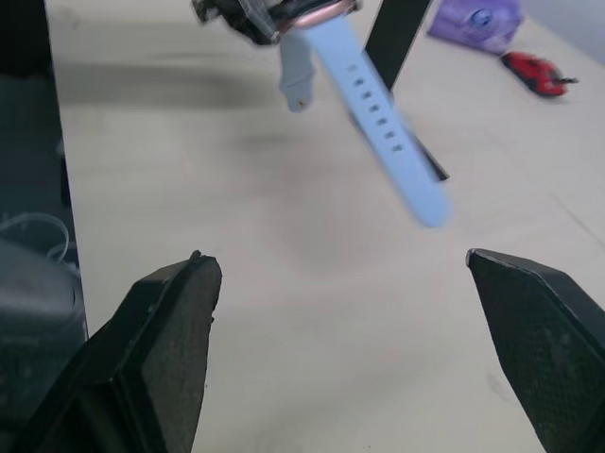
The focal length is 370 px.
Q: Checking: how far is the surface at (559, 75) from my camera right now?
A: 19.3 in.
Q: Is the surface at (280, 227) more in the foreground than the surface at (532, 212)?
A: Yes.
Q: distance camera the surface at (514, 199)
A: 13.3 in.
Q: How far is the surface at (296, 24) located from the surface at (514, 199)?
A: 10.5 in.
Q: the camera and the surface at (296, 24) more than 10 in apart?
A: No.
